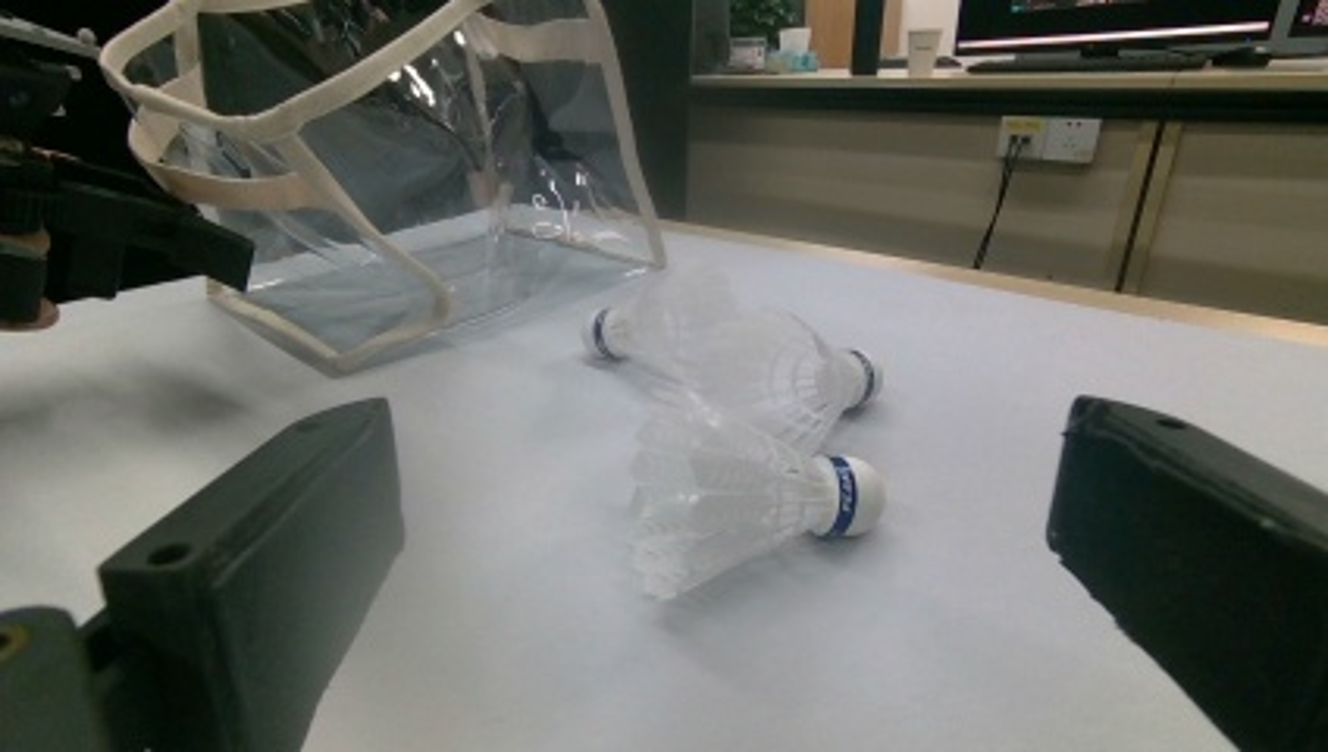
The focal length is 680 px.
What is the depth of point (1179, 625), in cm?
7.1
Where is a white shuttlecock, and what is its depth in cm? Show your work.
Location: (734, 493)
Edge pixels: (721, 414), (767, 551)
Span in pixels = sqrt((767 - 721)^2 + (551 - 414)^2) = 145 px
Real span: about 4.2 cm
Depth = focal length * real span / span in pixels = 680 * 4.2 / 145 = 19.7 cm
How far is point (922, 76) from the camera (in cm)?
141.5
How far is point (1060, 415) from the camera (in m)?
0.288
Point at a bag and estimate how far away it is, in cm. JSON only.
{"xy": [393, 133], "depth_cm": 33.4}
